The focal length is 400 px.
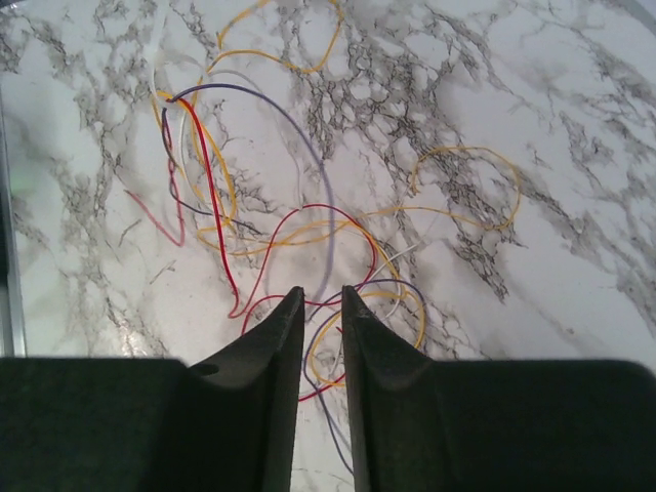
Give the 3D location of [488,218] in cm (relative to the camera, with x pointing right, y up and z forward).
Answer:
(14.3, 2.6, 36.4)

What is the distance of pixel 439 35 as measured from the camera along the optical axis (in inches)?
17.78

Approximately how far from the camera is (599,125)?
0.400 meters

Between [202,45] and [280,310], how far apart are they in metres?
0.436

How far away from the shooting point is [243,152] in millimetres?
397

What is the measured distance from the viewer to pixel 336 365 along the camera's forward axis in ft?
1.042

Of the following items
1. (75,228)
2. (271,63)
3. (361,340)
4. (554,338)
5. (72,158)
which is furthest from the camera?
(271,63)

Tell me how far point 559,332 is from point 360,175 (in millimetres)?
217

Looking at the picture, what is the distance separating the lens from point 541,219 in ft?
1.188

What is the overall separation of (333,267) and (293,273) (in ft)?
0.114

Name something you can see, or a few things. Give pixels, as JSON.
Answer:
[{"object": "wires", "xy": [272, 236]}]

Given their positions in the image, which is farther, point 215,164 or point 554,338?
point 215,164

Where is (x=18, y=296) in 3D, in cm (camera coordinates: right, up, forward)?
(-27.1, -4.2, 34.6)

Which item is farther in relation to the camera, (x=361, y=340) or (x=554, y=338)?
(x=554, y=338)

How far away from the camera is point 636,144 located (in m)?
0.392

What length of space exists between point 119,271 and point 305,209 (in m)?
0.173

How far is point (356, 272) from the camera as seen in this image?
1.138ft

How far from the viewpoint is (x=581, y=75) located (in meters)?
0.426
